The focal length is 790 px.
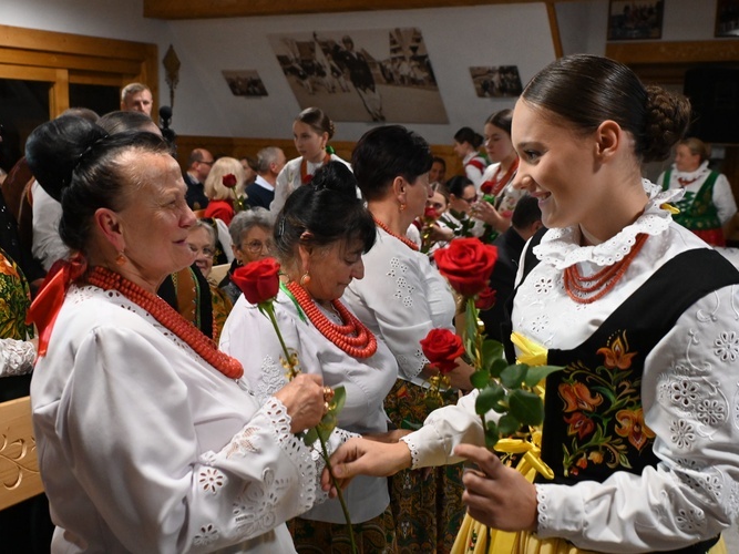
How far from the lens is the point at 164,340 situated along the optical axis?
4.35 ft

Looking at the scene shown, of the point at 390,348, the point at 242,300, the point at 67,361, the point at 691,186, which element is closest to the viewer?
the point at 67,361

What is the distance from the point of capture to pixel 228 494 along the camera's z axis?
4.26 feet

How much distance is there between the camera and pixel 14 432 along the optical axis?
1932mm

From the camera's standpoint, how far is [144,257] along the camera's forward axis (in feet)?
4.58

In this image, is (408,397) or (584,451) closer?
(584,451)

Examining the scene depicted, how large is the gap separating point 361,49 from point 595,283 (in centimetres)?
754

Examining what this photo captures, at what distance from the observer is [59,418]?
1.24 m

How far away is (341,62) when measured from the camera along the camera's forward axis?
8.77 metres

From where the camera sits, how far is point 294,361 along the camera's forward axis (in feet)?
4.45

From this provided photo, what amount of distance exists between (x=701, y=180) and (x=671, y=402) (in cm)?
643

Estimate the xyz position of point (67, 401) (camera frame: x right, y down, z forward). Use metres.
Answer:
(-0.47, 0.20, 1.23)

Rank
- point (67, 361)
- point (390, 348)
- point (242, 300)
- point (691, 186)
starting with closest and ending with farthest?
point (67, 361) → point (242, 300) → point (390, 348) → point (691, 186)

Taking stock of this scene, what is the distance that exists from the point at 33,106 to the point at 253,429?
7.26 metres

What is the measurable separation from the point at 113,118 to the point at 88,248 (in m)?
1.50

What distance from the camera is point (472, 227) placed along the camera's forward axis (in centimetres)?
418

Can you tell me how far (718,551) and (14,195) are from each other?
151 inches

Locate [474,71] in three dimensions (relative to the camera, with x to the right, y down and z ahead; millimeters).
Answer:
(1084, -2118, 8126)

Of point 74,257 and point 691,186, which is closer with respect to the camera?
point 74,257

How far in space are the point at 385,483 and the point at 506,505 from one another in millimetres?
966

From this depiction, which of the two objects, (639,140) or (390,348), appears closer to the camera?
(639,140)

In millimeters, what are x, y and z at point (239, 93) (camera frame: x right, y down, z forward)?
(-1622, -2294, 9821)

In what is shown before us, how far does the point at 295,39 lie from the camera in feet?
28.6
